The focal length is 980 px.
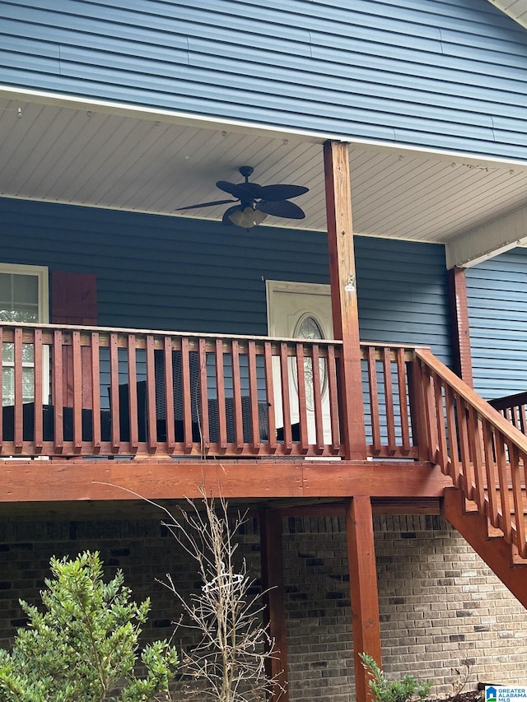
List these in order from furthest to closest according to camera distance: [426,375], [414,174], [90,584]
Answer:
[414,174], [426,375], [90,584]

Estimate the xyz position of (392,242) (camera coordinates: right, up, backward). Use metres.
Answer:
(1.49, 1.26, -11.35)

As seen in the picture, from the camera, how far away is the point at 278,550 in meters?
9.01

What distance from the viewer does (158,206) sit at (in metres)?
9.88

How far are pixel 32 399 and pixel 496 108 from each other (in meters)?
4.97

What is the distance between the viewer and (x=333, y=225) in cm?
771

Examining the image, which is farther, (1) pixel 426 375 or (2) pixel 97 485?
(1) pixel 426 375

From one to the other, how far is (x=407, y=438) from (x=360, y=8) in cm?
363

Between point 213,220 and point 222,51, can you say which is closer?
point 222,51

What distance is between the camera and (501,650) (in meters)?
10.3

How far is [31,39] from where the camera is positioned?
6.86m

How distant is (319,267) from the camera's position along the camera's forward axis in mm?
10789

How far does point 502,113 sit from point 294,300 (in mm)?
3053

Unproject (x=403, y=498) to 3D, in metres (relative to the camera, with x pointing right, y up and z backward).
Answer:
(1.17, -1.24, -8.22)

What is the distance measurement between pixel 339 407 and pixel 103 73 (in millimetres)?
3047

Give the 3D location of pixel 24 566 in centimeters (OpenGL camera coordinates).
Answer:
(-202, -182, -827)

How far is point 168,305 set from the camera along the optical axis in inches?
389

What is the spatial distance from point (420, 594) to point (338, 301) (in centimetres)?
389

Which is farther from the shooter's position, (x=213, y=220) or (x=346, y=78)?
(x=213, y=220)

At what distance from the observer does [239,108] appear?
748 cm

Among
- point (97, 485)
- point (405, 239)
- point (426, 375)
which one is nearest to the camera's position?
point (97, 485)

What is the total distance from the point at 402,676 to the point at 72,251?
5.32 m

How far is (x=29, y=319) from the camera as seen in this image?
9219 millimetres
